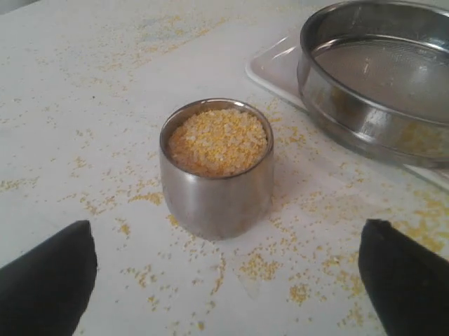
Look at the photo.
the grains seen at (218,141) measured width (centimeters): 5.9
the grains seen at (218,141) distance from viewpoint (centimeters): 20.5
